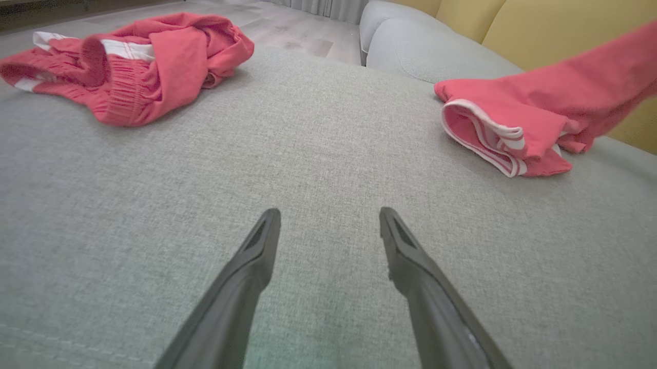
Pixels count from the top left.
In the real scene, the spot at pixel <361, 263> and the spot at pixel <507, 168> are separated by 17.1 cm, point to point.
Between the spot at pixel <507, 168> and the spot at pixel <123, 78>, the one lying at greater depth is the spot at pixel <507, 168>.
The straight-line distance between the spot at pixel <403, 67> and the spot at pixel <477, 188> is 55.6 cm.
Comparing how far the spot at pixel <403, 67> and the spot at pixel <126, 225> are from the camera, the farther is the spot at pixel <403, 67>.
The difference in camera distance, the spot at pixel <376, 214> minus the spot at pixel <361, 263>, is 2.2 cm.
